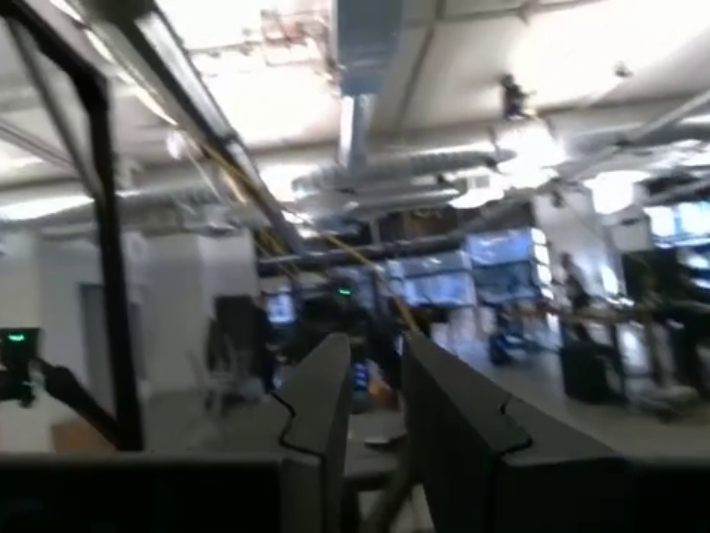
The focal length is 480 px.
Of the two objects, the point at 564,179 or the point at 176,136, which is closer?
the point at 176,136

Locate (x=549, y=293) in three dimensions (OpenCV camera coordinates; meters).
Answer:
(2.155, 0.305, 5.400)

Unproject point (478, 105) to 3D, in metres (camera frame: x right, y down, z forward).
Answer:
(1.099, -1.435, 4.328)

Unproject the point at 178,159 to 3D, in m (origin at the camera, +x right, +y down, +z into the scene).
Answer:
(-1.622, -0.982, 4.329)

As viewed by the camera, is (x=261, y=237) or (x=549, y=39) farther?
(x=261, y=237)

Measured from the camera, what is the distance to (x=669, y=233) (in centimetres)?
505.1

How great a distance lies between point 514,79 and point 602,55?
64.9 centimetres

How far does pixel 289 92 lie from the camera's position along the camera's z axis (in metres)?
3.368

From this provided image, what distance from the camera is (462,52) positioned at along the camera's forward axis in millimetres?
3413

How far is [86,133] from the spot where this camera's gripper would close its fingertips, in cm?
92.8

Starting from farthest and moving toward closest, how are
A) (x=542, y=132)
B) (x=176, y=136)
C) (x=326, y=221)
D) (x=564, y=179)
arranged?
1. (x=326, y=221)
2. (x=564, y=179)
3. (x=542, y=132)
4. (x=176, y=136)

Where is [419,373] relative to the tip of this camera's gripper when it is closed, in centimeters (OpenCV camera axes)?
(0.6, 0.1, -1.8)

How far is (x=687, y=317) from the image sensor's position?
4.112 m

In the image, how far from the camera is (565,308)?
207.58 inches

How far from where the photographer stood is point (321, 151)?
4604 millimetres

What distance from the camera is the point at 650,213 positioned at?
5.152 m

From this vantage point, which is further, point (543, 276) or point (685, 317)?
point (543, 276)

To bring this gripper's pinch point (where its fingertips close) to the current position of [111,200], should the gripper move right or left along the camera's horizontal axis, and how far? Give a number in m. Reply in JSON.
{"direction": "left", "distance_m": 0.426}

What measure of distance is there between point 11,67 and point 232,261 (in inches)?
113.86

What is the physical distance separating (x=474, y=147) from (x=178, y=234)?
10.689 ft

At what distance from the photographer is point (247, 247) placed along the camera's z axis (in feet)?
17.560

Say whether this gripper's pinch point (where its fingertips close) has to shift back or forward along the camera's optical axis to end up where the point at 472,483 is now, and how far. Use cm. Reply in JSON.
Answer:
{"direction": "back", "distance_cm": 3.9}

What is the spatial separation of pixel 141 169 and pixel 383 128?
7.670 feet

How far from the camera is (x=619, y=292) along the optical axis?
180.86 inches

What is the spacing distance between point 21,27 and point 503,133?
4614 mm

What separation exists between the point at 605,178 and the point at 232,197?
406.4cm

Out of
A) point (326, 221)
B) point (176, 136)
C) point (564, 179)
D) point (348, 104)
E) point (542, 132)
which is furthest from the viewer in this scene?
point (326, 221)
